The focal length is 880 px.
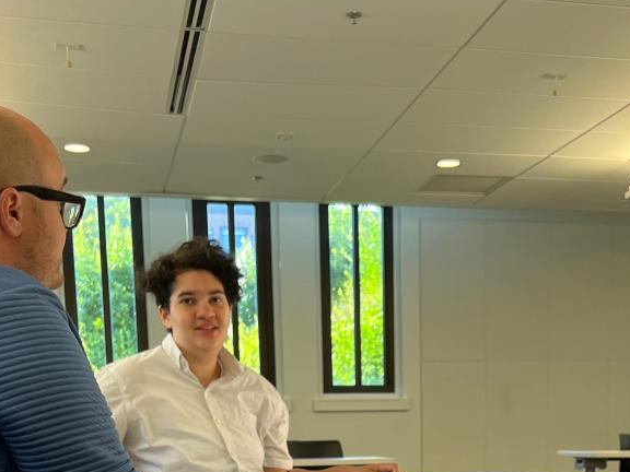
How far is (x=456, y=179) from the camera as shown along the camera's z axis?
7.57 m

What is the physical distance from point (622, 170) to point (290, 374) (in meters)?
3.94

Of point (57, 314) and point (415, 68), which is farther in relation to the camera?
point (415, 68)

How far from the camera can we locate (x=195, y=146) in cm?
643

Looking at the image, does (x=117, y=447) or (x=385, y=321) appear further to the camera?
(x=385, y=321)

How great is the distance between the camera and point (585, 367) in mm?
9533

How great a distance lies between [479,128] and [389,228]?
3.67 metres

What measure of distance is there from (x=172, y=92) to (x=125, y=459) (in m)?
3.96

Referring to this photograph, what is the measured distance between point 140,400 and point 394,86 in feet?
9.41

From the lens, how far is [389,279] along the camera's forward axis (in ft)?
31.2

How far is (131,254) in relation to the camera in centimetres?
904

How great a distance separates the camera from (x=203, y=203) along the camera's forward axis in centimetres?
909

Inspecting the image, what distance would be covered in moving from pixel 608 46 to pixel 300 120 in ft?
6.87

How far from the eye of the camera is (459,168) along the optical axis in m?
7.15

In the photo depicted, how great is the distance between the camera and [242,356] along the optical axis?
9225mm

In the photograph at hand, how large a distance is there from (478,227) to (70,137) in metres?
4.86

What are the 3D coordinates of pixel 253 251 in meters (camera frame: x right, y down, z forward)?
(-0.64, 0.17, 9.30)

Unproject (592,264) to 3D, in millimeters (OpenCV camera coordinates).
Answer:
(3109, 324, 9656)

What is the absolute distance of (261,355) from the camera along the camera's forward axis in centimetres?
923

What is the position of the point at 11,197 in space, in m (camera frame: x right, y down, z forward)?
(-0.51, -0.06, 1.53)

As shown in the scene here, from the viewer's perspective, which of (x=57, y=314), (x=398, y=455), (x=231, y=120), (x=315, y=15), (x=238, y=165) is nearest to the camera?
(x=57, y=314)

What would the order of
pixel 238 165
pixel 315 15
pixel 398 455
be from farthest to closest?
pixel 398 455 → pixel 238 165 → pixel 315 15

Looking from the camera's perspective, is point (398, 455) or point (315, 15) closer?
point (315, 15)
